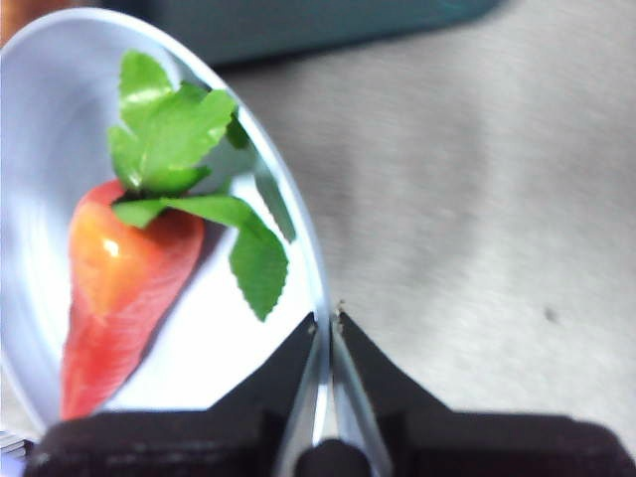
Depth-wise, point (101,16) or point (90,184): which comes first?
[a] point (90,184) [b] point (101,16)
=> b
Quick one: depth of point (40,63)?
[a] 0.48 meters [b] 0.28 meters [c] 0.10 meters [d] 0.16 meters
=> d
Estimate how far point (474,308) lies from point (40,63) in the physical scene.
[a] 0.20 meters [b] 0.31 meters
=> a
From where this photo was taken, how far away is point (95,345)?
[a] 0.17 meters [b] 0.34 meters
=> a
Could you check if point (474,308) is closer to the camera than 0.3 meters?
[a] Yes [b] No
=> a
